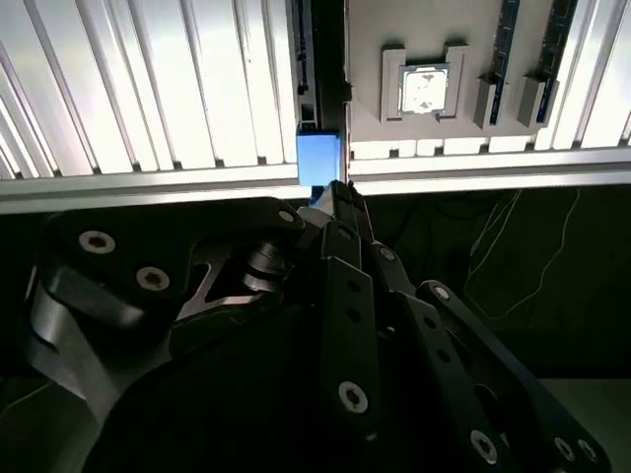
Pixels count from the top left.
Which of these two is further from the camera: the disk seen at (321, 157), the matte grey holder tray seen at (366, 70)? matte grey holder tray
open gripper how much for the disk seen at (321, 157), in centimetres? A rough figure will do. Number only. 2
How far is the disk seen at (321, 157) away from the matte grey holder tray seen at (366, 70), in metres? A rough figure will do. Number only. 0.15
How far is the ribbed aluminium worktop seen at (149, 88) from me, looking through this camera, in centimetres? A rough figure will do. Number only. 32
